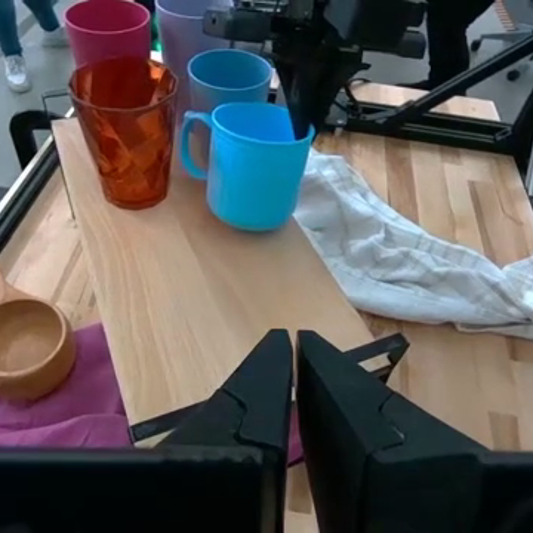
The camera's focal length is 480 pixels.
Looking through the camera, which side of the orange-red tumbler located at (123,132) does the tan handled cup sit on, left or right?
Left
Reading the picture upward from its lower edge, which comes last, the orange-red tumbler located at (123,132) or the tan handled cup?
The orange-red tumbler
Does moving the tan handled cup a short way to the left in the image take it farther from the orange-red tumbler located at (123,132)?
Yes
